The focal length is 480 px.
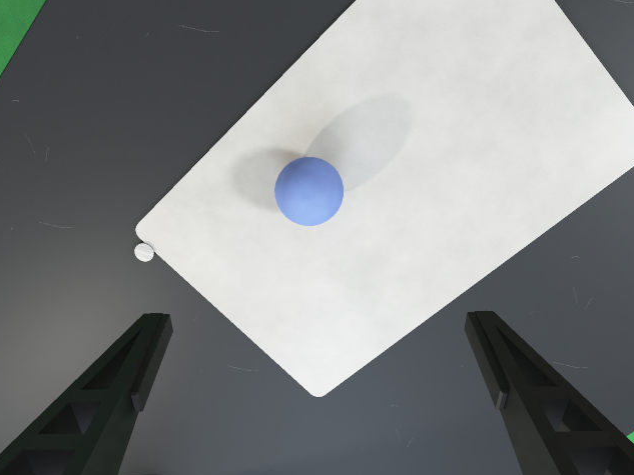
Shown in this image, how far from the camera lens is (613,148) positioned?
39.4cm

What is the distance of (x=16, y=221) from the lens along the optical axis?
0.454m

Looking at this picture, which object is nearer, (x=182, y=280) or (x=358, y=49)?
(x=358, y=49)

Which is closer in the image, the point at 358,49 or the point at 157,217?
the point at 358,49

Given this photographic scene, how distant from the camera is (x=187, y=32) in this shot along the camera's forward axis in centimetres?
38.5

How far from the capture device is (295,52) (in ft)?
1.265

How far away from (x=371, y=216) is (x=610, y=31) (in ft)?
0.768

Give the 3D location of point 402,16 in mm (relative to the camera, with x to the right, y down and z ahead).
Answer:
(66, -172, 369)

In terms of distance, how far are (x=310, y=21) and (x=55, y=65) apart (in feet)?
0.718

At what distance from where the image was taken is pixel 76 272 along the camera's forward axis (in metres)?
0.469

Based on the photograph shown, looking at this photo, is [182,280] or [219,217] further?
[182,280]

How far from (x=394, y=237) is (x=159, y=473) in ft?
1.273

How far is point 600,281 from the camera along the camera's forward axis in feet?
1.437

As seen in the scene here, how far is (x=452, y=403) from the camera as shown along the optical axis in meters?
0.495

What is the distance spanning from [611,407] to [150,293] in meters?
0.473

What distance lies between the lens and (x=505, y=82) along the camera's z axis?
0.381 metres

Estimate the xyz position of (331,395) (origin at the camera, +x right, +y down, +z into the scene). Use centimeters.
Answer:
(1.4, 16.4, 50.1)
